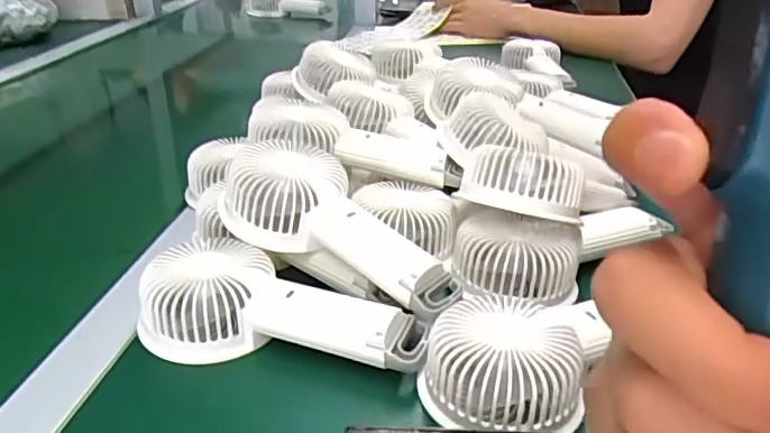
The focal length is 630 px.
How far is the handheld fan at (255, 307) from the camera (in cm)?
38.2
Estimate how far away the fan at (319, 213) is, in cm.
41.8
